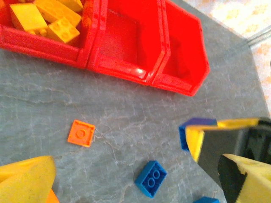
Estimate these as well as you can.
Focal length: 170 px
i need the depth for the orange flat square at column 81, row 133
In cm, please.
24.5 cm

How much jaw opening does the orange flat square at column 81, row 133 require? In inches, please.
1.4 in

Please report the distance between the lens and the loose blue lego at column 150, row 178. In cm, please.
26.7 cm

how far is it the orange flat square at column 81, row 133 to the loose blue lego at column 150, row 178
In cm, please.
13.2 cm

